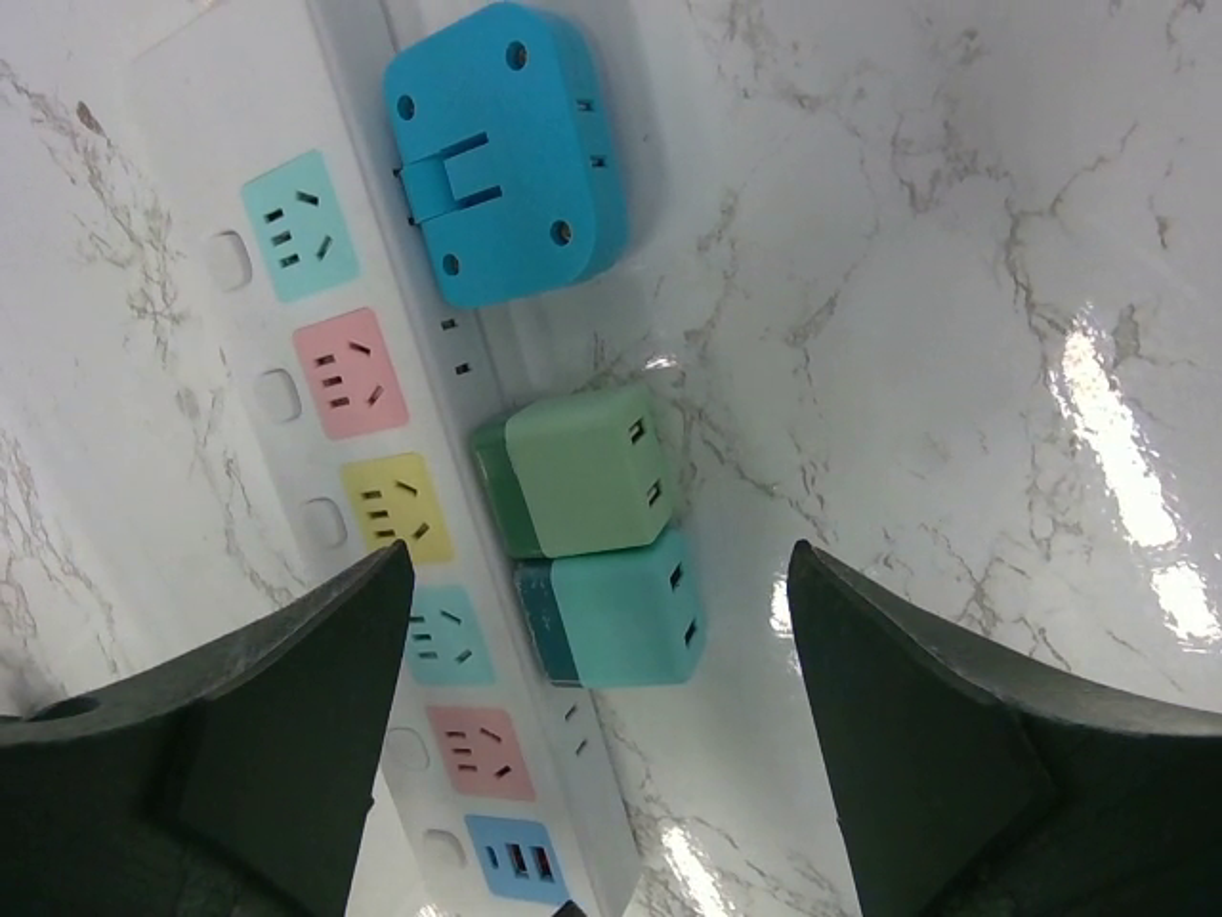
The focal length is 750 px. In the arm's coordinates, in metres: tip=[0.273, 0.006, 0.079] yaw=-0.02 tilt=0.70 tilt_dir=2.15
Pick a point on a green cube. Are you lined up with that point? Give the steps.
Green cube: at (579, 459)
Spot straight below the gripper: (706, 466)
Gap right in the picture ~ -0.026 m
Gap up in the picture ~ 0.006 m
Picture right, in the arm's axes = (cos(yaw), sin(yaw)) = (cos(-0.02), sin(-0.02)) = (1.000, -0.020)
Picture up, in the arm's axes = (-sin(yaw), cos(yaw)) = (0.020, 1.000)
Move = gap right * picture right + gap up * picture up = -0.026 * (1.000, -0.020) + 0.006 * (0.020, 1.000) = (-0.026, 0.007) m
Goal = tip + move = (0.273, 0.006) + (-0.026, 0.007) = (0.247, 0.013) m
Length of the move = sqrt((-0.026)**2 + 0.007**2) = 0.027 m
Lined up (within 0.02 m)? 0.027 >= 0.02, so no
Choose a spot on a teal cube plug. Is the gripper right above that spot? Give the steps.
Teal cube plug: at (617, 616)
Spot straight below the gripper: (706, 466)
Gap right in the picture ~ -0.016 m
Gap up in the picture ~ -0.037 m
Picture right, in the arm's axes = (cos(yaw), sin(yaw)) = (cos(-0.02), sin(-0.02)) = (1.000, -0.020)
Picture up, in the arm's axes = (-sin(yaw), cos(yaw)) = (0.020, 1.000)
Move = gap right * picture right + gap up * picture up = -0.016 * (1.000, -0.020) + (-0.037) * (0.020, 1.000) = (-0.017, -0.037) m
Goal = tip + move = (0.273, 0.006) + (-0.017, -0.037) = (0.256, -0.031) m
Length of the move = sqrt((-0.017)**2 + (-0.037)**2) = 0.041 m
Lined up (within 0.02 m)? 0.041 >= 0.02, so no
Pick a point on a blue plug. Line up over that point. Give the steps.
Blue plug: at (499, 113)
Spot straight below the gripper: (706, 466)
Gap right in the picture ~ -0.045 m
Gap up in the picture ~ 0.090 m
Picture right, in the arm's axes = (cos(yaw), sin(yaw)) = (cos(-0.02), sin(-0.02)) = (1.000, -0.020)
Picture up, in the arm's axes = (-sin(yaw), cos(yaw)) = (0.020, 1.000)
Move = gap right * picture right + gap up * picture up = -0.045 * (1.000, -0.020) + 0.090 * (0.020, 1.000) = (-0.043, 0.091) m
Goal = tip + move = (0.273, 0.006) + (-0.043, 0.091) = (0.230, 0.097) m
Length of the move = sqrt((-0.043)**2 + 0.091**2) = 0.101 m
Lined up to begin with (within 0.02 m)? 0.101 >= 0.02, so no
